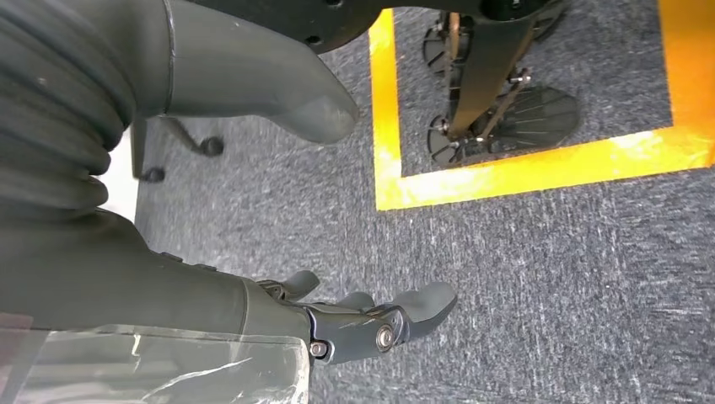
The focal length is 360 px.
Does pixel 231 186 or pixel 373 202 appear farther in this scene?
pixel 231 186

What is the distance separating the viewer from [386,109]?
0.767 m

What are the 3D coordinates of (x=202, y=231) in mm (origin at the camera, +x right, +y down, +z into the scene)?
(-483, 76, 1138)

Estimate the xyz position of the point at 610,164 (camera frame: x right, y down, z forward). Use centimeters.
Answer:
(36.8, -6.2, 52.2)

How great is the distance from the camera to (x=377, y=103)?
78.3 centimetres

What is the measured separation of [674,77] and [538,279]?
0.336m

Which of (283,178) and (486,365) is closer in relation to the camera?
(486,365)

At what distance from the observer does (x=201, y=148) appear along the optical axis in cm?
111.4

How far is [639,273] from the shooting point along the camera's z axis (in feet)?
1.608

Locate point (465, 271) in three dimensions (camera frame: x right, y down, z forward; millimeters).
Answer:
(191, 113, 633)

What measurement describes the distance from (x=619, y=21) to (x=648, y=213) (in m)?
0.289

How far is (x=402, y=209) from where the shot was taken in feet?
2.364

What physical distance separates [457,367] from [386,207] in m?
0.322

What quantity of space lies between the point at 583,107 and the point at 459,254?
0.993ft

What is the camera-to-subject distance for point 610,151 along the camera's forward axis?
52.4cm

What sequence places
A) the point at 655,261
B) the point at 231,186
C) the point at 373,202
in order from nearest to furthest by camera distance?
the point at 655,261
the point at 373,202
the point at 231,186

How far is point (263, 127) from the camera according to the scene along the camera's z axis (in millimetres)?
1009

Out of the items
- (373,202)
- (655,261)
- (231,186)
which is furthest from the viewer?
(231,186)

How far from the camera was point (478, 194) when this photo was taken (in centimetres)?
63.3

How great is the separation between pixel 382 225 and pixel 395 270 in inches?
3.69

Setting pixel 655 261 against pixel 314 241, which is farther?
pixel 314 241

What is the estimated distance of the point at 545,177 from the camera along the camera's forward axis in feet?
1.874

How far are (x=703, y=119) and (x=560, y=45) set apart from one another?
0.221 m
